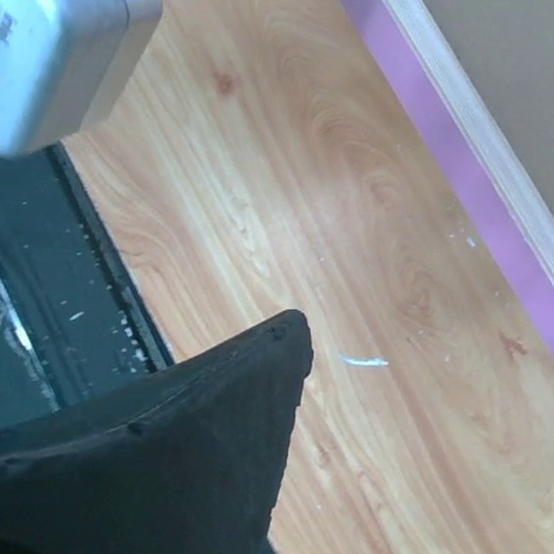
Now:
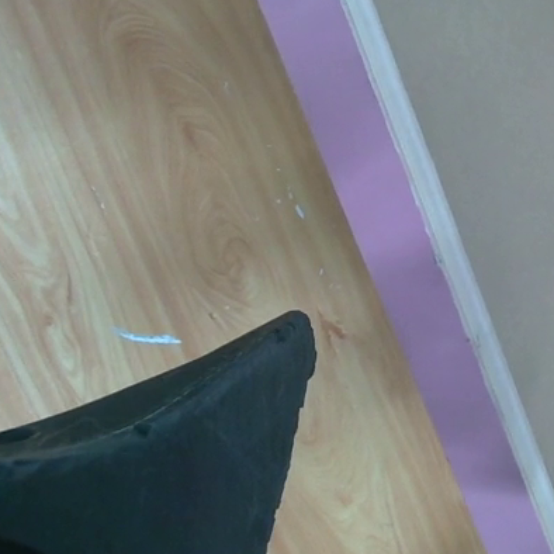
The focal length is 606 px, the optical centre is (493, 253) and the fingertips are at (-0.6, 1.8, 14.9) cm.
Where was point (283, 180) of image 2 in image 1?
[453, 217]
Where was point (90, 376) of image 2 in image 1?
[327, 393]
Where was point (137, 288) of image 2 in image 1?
[352, 322]
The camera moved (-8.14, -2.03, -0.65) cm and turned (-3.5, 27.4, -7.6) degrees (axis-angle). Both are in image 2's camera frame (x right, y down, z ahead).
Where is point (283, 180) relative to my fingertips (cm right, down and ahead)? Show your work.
Match in image 1: (453, 217)
Lens distortion: small
Without the rotation = (453, 217) rotated by (3.5, -27.4, 7.6) degrees = (135, 142)
Disparity in x = 135 - 283 = -148 px
Pixels from centre = 135 - 493 = -358 px
Depth = (focal length * move right - pixels from centre * move ahead) / disparity = (606 * (-8.14) - (-358) * (-0.65)) / (-148) = (-4932.84 - 232.7) / (-148) = -5165.54 / (-148) = 34.9 cm
Right of the camera = (x - centre x) * depth / focal length = (283 - 493) * 34.9 / 606 = -12.1 cm
Down from the camera = (y - centre y) * depth / focal length = (180 - 253) * 34.9 / 606 = -4.2 cm
From the fingertips = (right, down, depth) - fingertips = (-12.1, -4.2, 34.9) - (-0.6, 1.8, 14.9) = (-11.5, -6.0, 20.0) cm
Would closing now pinch that exact spot? no
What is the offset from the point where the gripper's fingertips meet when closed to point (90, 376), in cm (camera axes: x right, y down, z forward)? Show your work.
Match in image 1: (327, 393)
Lens distortion: small
Without the rotation = (327, 393) rotated by (3.5, -27.4, 7.6) degrees = (-83, 339)
Disparity in x = -83 - 90 = -173 px
Pixels from centre = -83 - 493 = -576 px
Depth = (focal length * move right - pixels from centre * move ahead) / disparity = (606 * (-8.14) - (-576) * (-0.65)) / (-173) = (-4932.84 - 374.4) / (-173) = -5307.24 / (-173) = 30.7 cm
Right of the camera ~ -20.7 cm
Down from the camera ~ 6.3 cm
From the fingertips = (right, down, depth) - fingertips = (-20.7, 6.3, 30.7) - (-0.6, 1.8, 14.9) = (-20.1, 4.5, 15.8) cm
Would closing now pinch that exact spot? no
